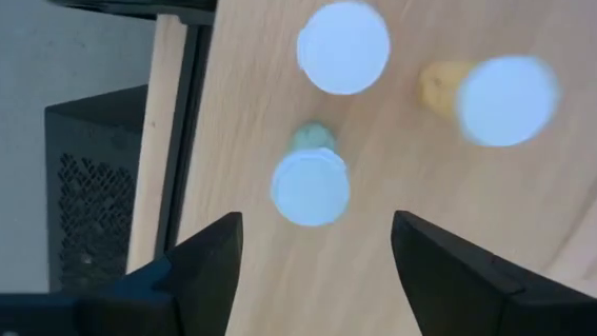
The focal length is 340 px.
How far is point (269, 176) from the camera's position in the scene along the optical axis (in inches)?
6.77

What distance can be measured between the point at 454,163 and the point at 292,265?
3.91 inches

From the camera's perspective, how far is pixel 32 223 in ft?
3.821

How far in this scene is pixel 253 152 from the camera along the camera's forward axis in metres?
0.168

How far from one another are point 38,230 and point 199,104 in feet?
4.445

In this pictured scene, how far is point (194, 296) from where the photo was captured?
6.5 cm

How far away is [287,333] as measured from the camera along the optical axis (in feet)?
0.673

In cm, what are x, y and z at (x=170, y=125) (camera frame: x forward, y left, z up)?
(20.7, 7.9, 2.6)

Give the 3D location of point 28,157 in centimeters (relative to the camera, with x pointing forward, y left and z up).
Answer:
(108.5, 88.9, 3.5)

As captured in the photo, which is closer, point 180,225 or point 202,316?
point 202,316

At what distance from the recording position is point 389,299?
195 mm

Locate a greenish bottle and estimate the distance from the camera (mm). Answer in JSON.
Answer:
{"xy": [312, 183], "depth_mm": 113}

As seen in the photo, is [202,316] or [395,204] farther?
[395,204]

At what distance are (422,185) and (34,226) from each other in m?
1.424

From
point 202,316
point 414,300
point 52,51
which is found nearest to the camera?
point 202,316

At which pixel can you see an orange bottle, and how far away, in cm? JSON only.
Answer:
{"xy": [489, 100], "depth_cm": 10.3}

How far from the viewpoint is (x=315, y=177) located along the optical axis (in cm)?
11.2

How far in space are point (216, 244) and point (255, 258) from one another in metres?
0.113

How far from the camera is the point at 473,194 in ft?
0.570
